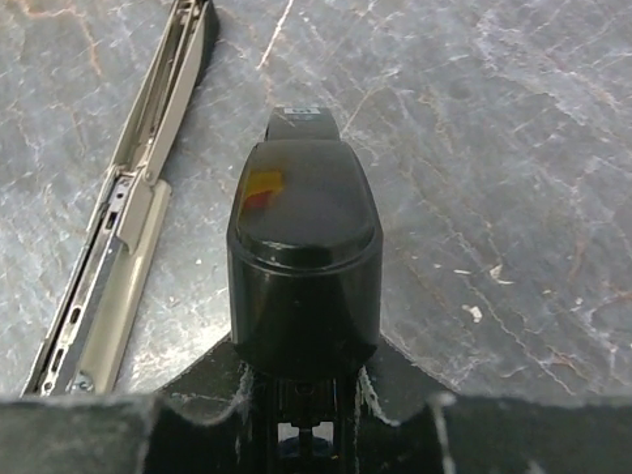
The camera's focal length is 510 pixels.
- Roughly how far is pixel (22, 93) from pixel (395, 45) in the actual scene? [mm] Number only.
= 268
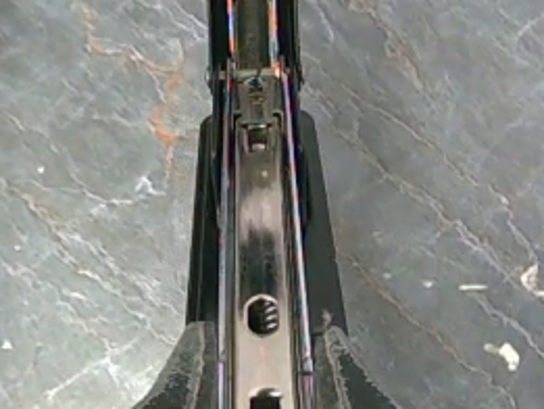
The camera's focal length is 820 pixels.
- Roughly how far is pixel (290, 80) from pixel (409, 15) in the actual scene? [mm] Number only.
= 117
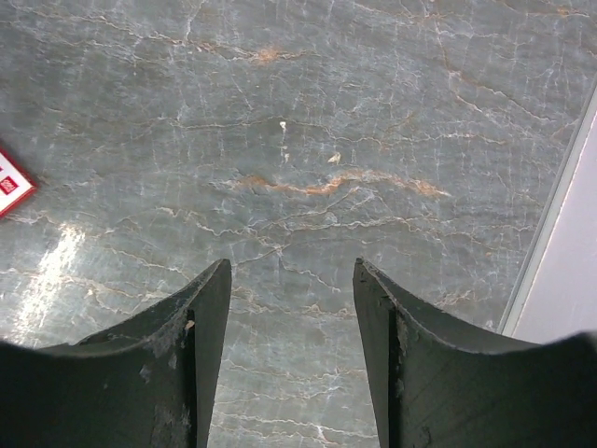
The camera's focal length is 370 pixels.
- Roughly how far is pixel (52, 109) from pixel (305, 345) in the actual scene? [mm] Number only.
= 253
